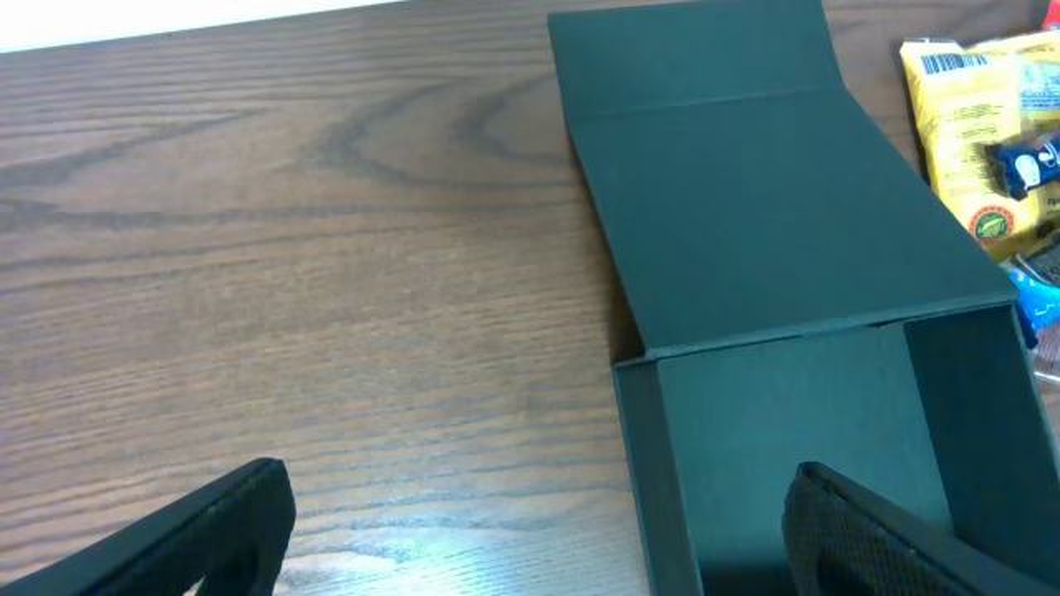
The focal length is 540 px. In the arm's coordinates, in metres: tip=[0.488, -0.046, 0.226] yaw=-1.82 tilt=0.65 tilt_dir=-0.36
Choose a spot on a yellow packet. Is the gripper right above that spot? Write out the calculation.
Yellow packet: pixel (984, 88)
Going straight down, the gripper lands at: (497, 427)
Offset right in the image: about 0.318 m
Offset up in the image: about 0.223 m
Image right, in the arm's axes = (cos(yaw), sin(yaw)) = (cos(-1.82), sin(-1.82)) = (-0.247, -0.969)
Image up, in the arm's axes = (-sin(yaw), cos(yaw)) = (0.969, -0.247)
Move = offset right * image right + offset up * image up = 0.318 * (-0.247, -0.969) + 0.223 * (0.969, -0.247) = (0.138, -0.363) m
Goal = tip + move = (0.488, -0.046) + (0.138, -0.363) = (0.626, -0.409) m
Length of the move = sqrt(0.138^2 + (-0.363)^2) = 0.388 m
Lined up (within 0.02 m)? 0.388 >= 0.02, so no
